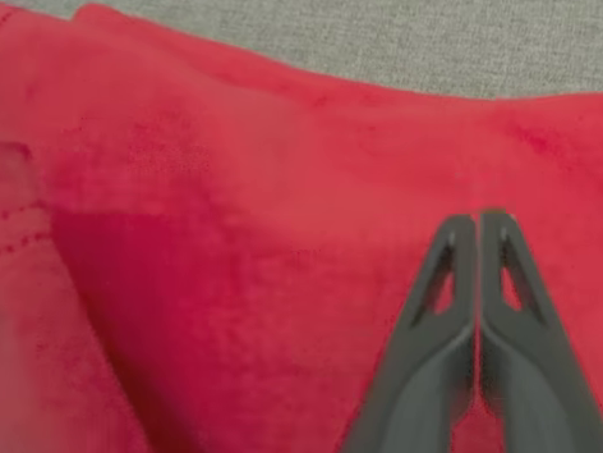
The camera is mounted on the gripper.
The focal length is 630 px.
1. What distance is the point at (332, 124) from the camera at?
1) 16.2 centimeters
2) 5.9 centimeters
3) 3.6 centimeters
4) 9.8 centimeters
1
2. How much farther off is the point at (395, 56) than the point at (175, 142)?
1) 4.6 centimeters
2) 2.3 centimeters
1
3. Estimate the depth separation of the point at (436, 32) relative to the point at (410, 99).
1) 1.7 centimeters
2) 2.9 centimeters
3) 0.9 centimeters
2
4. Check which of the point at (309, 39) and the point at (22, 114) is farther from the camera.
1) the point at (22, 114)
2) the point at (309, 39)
2
